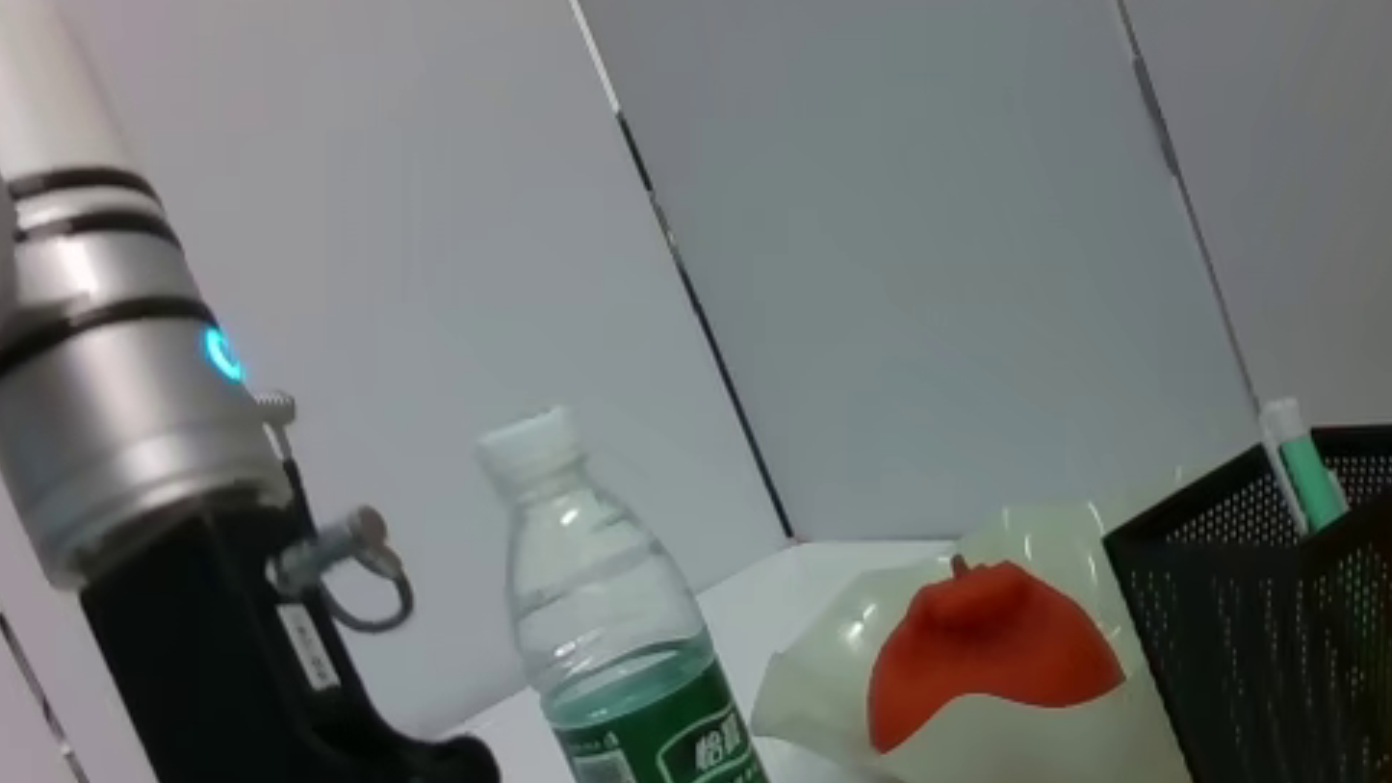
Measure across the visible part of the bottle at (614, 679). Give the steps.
Physical span ≈ 5.7 cm
Endpoints: (545, 709), (709, 638)
Span in the image = √((709 - 545)² + (709 - 638)²) = 179 px
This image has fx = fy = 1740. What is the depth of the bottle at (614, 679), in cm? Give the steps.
Depth = focal length × physical span / span in the image = 1740 × 5.7 / 179 = 55.4 cm
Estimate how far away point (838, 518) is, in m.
1.025
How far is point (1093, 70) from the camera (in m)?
0.722
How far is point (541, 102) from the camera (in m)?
0.992
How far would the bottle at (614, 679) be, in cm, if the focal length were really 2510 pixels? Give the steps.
Depth = focal length × physical span / span in the image = 2510 × 5.7 / 179 = 79.9 cm
